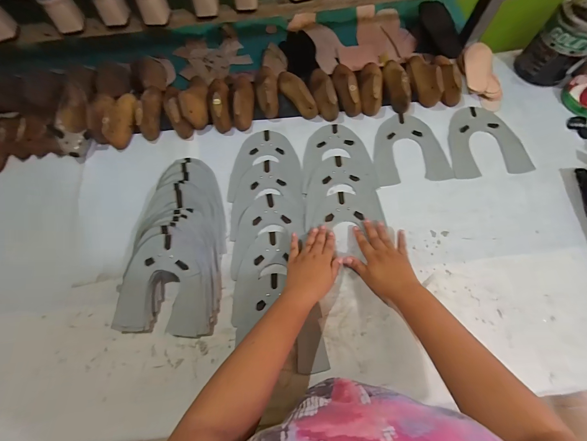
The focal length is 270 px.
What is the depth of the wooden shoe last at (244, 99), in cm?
59.3
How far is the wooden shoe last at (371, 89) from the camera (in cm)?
59.6
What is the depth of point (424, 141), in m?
0.565
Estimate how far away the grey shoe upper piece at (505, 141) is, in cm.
56.4
